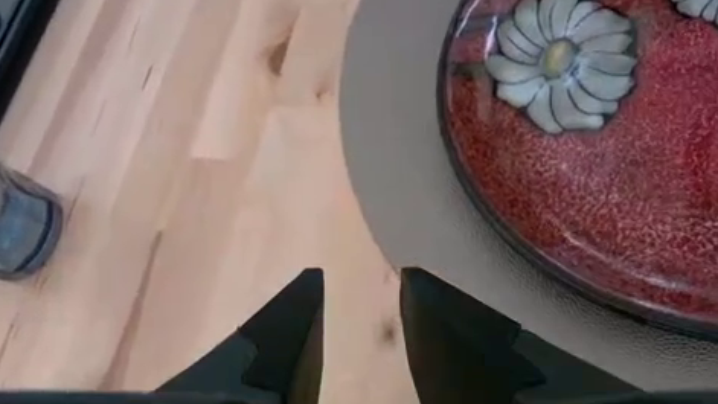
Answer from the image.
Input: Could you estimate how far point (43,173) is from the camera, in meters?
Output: 0.32 meters
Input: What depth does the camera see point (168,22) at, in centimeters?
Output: 34 centimeters
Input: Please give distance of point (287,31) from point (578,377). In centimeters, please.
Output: 28 centimeters
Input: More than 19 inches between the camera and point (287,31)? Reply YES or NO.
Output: NO
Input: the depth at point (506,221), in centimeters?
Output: 20 centimeters
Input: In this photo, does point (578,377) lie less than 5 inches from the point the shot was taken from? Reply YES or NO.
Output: YES
